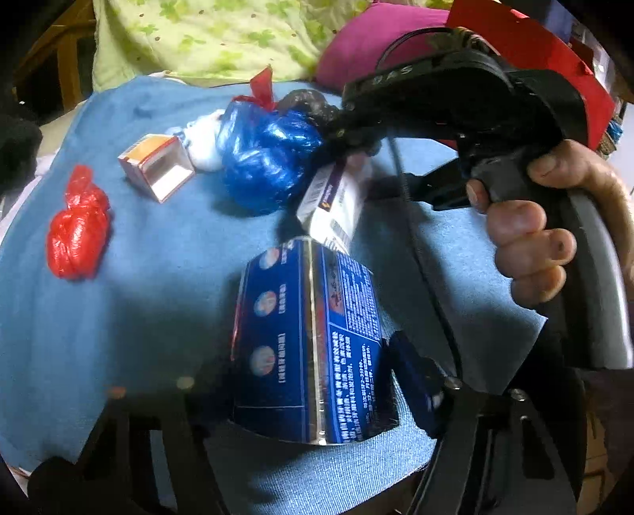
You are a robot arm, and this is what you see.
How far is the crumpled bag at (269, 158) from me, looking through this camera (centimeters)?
14.6

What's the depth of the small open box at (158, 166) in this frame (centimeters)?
17.1

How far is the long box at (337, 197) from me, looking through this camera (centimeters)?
14.6

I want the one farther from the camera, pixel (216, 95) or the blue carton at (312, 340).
pixel (216, 95)

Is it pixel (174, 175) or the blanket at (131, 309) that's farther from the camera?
pixel (174, 175)

